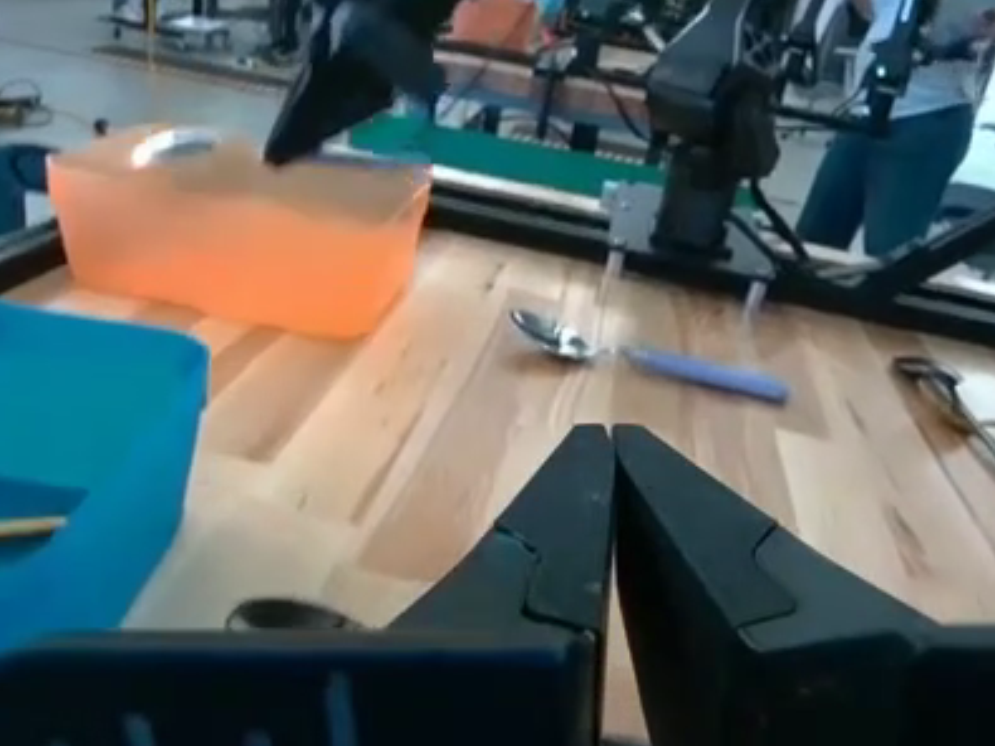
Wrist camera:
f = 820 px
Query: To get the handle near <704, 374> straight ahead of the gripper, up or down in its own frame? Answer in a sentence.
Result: In the gripper frame, the vertical direction toward the handle near <704, 374> is down.
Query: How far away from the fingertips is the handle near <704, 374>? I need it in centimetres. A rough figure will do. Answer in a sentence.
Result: Distance from the claw tips to the handle near <704, 374> is estimated at 37 centimetres.
